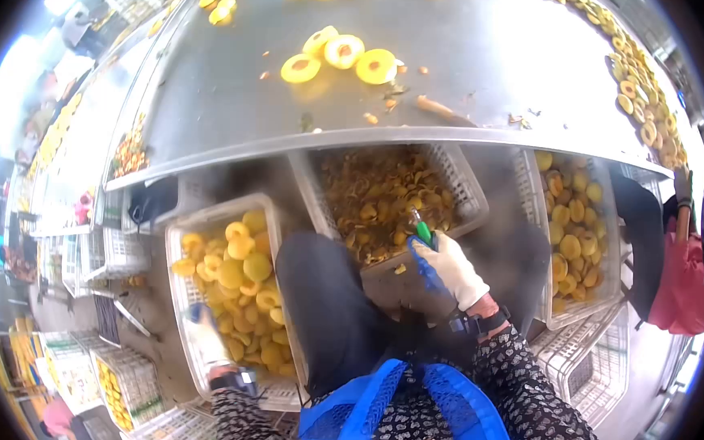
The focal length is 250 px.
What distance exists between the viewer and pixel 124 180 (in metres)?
0.445

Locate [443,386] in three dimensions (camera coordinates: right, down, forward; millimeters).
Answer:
(101, 180, 211)

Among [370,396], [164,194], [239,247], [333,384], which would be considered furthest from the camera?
[164,194]

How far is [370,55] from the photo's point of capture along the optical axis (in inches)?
14.87

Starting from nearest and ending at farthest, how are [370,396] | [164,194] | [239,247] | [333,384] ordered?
[370,396]
[333,384]
[239,247]
[164,194]

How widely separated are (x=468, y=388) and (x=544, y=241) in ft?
0.830

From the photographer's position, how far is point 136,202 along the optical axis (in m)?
0.678

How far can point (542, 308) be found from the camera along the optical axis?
17.83 inches

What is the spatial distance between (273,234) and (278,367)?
16.91 inches

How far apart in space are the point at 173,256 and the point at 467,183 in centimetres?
78.4

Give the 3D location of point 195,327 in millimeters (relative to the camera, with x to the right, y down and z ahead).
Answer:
(-297, 204, 369)

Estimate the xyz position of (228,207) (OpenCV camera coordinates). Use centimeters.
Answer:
(-30.7, -3.2, 56.2)

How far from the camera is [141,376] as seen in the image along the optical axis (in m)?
0.658

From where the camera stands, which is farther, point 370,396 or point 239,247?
point 239,247

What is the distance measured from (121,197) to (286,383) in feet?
3.307

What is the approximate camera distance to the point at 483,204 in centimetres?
47.9

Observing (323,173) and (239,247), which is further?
(323,173)

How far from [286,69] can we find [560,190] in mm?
796

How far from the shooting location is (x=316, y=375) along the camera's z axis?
1.212ft

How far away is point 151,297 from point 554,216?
1.683m

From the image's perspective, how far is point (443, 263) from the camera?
1.089 ft

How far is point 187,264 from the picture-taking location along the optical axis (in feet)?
1.842

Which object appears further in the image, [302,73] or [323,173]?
[323,173]
